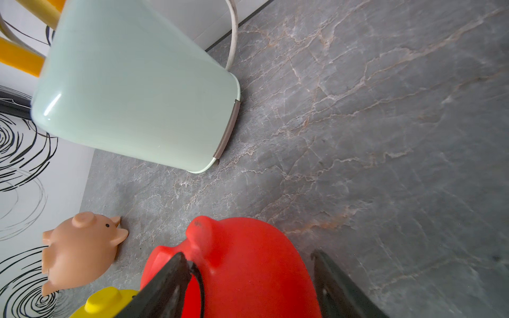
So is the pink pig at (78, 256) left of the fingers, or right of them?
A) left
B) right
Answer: A
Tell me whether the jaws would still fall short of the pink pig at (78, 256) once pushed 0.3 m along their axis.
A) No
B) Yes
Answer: A
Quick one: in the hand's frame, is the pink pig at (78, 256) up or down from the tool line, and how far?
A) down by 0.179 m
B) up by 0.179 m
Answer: A
